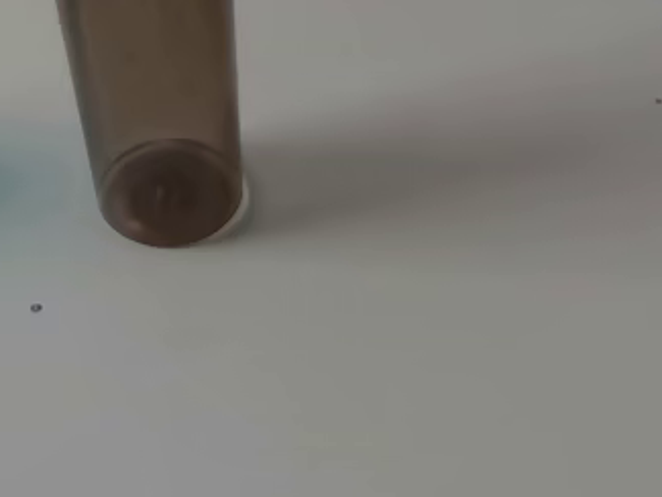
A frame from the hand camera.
[request] Give the 3D distance separating the surface at (408, 271) and the surface at (638, 253). (Unit: metres)
[reply] 0.100
[request] how far away is the surface at (591, 170) from the camera in this shot
(Unit: metres)
[reply] 0.575
[request] Given 0.2 m, is the surface at (408, 271) nearer the camera than that?
[reply] No.
